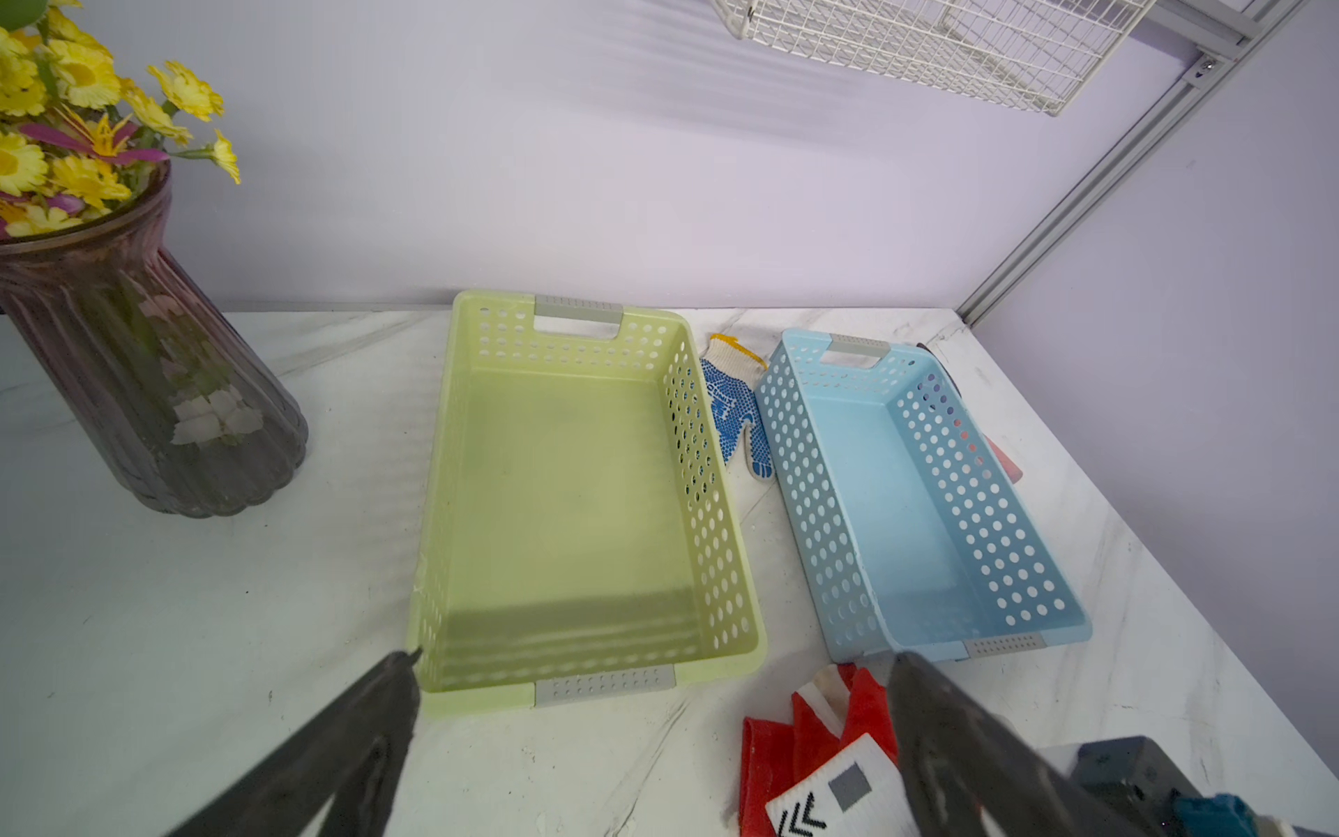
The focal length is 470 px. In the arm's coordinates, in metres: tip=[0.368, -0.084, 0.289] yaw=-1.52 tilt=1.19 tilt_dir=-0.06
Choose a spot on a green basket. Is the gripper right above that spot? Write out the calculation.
Green basket: pixel (583, 582)
Spot straight below the gripper: (546, 788)
Offset right in the picture ≈ 0.010 m
Offset up in the picture ≈ 0.121 m
Picture right, in the arm's axes = (cos(yaw), sin(yaw)) = (cos(-1.52), sin(-1.52)) = (0.051, -0.999)
Picture up, in the arm's axes = (-sin(yaw), cos(yaw)) = (0.999, 0.051)
Move = offset right × picture right + offset up × picture up = 0.010 × (0.051, -0.999) + 0.121 × (0.999, 0.051) = (0.121, -0.004) m
Target = tip + move = (0.368, -0.084) + (0.121, -0.004) = (0.489, -0.088) m
Distance to move = √(0.121² + (-0.004)²) = 0.121 m
Lined up (within 0.02 m)? 0.121 ≥ 0.02, so no
